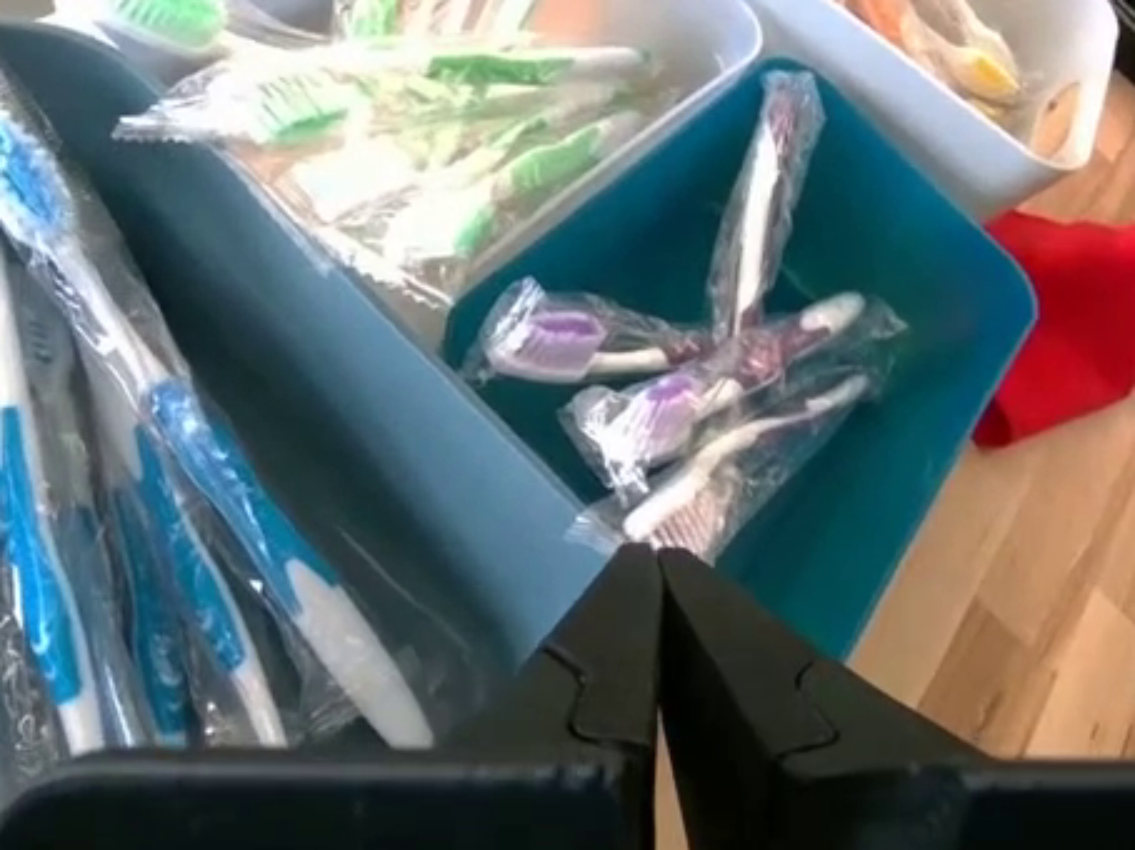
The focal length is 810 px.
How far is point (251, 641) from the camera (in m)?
0.189
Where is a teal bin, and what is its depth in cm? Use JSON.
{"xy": [888, 246], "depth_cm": 30.0}
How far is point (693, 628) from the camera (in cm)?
8.2
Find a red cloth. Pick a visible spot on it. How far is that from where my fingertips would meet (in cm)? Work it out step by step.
Where the fingertips would meet: pixel (655, 599), depth ≈ 11.0 cm
Red cloth: pixel (1111, 286), depth ≈ 35.8 cm
Forward = object depth - fingertip depth = 35.8 - 11.0 = 24.8 cm
Right of the fingertips ≈ 22.6 cm
Down from the fingertips ≈ -9.5 cm
Total distance = √(forward² + right² + down²) = √(24.8² + 22.6² + (-9.5)²) = 34.9 cm
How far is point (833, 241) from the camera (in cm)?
31.0
